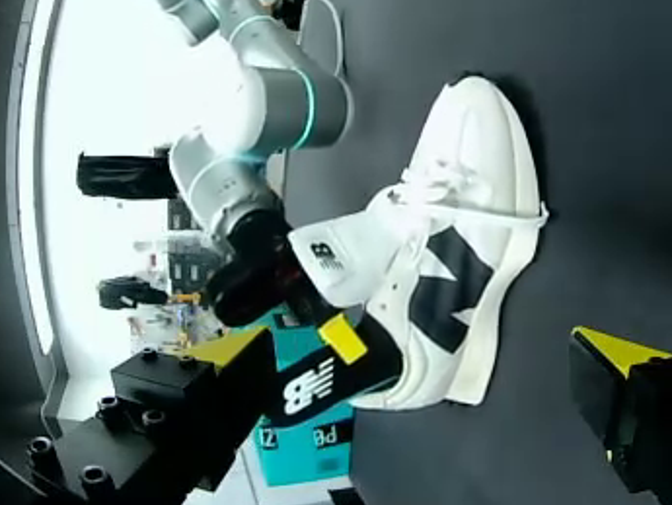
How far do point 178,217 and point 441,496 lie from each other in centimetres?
283.6

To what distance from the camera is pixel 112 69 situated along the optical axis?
2703 mm

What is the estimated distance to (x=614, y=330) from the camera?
0.214 m

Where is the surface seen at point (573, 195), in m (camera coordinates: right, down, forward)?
(0.159, -0.034, 0.242)

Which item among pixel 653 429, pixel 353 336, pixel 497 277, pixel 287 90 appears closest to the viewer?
pixel 653 429

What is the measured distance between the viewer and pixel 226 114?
1.490 feet

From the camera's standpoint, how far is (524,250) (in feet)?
0.893

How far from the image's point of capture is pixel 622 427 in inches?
2.39

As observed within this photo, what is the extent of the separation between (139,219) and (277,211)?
316.4 centimetres

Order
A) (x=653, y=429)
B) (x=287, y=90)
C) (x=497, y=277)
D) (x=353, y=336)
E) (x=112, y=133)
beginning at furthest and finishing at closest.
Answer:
(x=112, y=133) → (x=287, y=90) → (x=353, y=336) → (x=497, y=277) → (x=653, y=429)

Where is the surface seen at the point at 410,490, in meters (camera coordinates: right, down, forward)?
(0.080, 0.326, 0.487)

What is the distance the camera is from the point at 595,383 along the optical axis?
74 mm

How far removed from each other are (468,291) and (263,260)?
0.608ft

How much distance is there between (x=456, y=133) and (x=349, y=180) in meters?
0.372

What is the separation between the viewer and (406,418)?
1.602 feet

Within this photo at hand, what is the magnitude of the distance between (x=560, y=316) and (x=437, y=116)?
0.176 m

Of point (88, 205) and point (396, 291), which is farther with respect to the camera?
point (88, 205)

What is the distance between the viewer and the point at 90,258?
315.1cm

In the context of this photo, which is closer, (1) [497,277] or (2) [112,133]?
(1) [497,277]

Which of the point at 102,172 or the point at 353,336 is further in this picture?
the point at 102,172

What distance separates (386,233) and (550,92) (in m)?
0.160

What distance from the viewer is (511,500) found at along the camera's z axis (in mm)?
305

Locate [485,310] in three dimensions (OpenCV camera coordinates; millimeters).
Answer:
(114, 48, 303)
